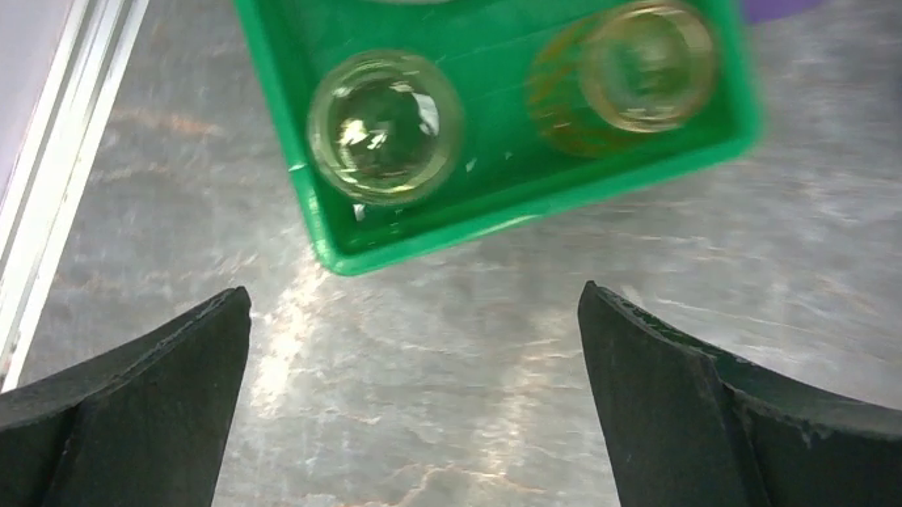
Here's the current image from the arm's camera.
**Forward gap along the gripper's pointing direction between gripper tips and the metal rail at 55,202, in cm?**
16.2 cm

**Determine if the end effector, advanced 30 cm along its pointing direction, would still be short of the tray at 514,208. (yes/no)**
no

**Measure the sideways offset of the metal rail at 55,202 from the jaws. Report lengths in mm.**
left: 231 mm

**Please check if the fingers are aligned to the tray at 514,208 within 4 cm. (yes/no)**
no

